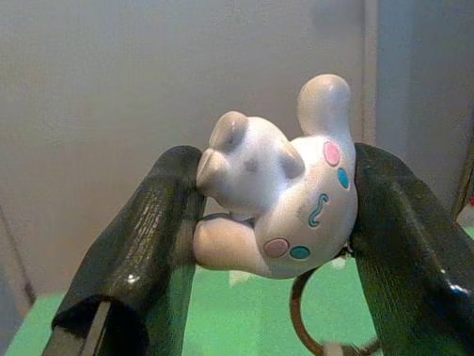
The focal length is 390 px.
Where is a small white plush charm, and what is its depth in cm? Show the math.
Location: (288, 191)
Endpoints: (197, 176), (353, 176)
Apparent span = 353 − 197 = 156 px
True span ≈ 3.4 cm
Depth = focal length × true span / apparent span = 390 × 3.4 / 156 = 8.5 cm
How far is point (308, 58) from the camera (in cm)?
88.6
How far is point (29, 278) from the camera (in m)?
0.88
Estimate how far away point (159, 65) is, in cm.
81.3
